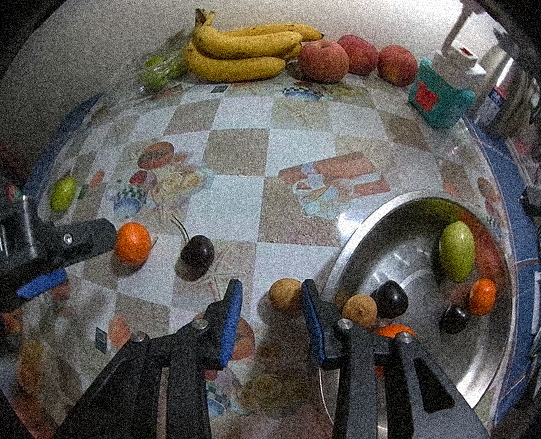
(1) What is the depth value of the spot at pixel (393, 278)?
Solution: 14.6 centimeters
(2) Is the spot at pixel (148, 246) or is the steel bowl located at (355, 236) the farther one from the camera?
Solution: The spot at pixel (148, 246)
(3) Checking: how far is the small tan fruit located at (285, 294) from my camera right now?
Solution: 12.8 centimeters
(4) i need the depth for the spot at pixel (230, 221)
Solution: 17.2 centimeters
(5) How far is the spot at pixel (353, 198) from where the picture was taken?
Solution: 17.1 centimeters
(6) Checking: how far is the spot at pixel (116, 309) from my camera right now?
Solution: 14.9 centimeters
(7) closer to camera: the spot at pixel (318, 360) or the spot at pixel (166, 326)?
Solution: The spot at pixel (318, 360)
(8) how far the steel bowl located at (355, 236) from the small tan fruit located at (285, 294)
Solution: 5.9 centimeters
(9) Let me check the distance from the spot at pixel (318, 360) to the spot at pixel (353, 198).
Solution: 14.2 centimeters
